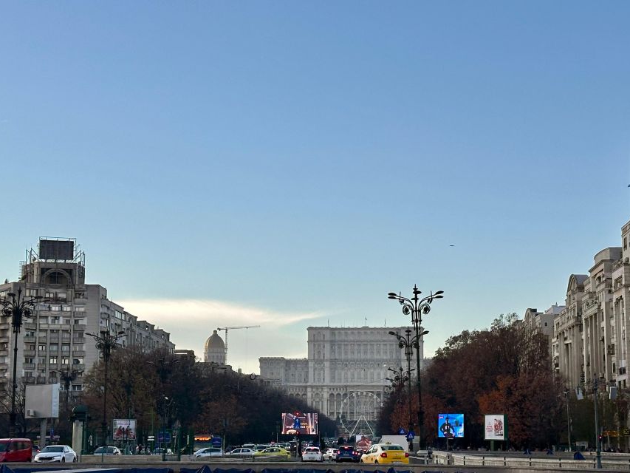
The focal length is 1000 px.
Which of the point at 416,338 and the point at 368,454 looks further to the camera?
the point at 416,338

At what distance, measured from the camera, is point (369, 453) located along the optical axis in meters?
59.8

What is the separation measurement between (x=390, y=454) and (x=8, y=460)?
21.1 meters

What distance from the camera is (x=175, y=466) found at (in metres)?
27.6

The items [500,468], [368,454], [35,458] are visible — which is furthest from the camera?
[368,454]

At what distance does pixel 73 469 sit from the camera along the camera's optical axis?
24683mm

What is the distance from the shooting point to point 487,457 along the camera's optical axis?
53842 millimetres

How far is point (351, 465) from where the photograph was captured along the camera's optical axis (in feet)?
93.9

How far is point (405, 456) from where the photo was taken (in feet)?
186

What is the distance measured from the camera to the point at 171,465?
28.0 meters

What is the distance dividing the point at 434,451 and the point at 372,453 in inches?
380

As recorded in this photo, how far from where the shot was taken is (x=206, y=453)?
67303 mm

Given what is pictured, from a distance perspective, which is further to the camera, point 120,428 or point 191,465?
point 120,428

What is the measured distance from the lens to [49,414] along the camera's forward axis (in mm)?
55511

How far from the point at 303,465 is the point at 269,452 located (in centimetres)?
4317

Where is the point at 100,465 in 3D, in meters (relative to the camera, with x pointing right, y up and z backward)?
(-6.19, -6.63, -28.93)

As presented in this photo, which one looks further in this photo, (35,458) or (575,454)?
(575,454)

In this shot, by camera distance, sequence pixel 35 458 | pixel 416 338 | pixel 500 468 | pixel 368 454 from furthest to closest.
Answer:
pixel 416 338 → pixel 368 454 → pixel 35 458 → pixel 500 468

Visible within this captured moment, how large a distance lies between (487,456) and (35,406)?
2671 cm

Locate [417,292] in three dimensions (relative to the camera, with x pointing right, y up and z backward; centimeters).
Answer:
(651, -354, -6330)

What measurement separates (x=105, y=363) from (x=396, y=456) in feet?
104

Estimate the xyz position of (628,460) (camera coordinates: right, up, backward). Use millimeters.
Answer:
(17094, -12207, -54287)

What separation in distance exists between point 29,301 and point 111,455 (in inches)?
418
